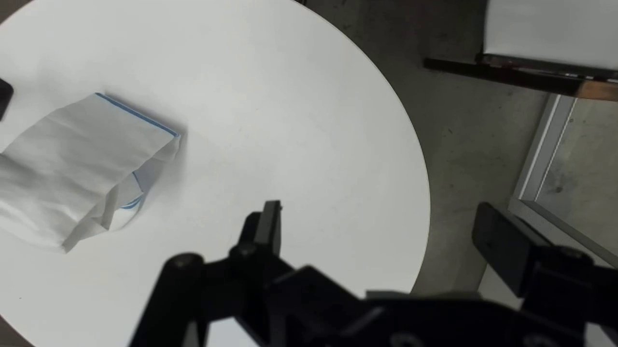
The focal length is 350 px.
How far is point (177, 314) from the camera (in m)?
0.087
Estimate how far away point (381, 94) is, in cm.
57.3
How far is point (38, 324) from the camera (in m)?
0.729
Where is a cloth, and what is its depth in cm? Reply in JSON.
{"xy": [81, 153], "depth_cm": 44.9}
